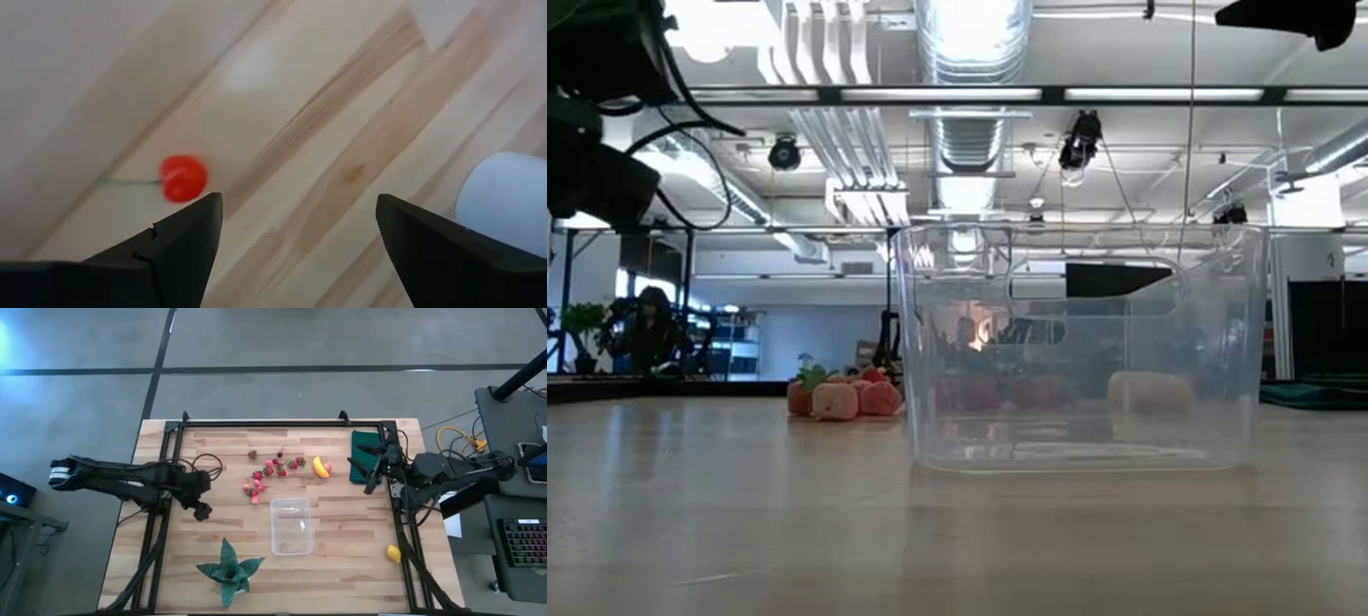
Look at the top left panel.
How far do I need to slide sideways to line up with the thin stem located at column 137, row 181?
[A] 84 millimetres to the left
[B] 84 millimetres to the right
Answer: A
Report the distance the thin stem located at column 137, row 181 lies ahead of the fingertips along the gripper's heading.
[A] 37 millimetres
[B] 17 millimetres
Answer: A
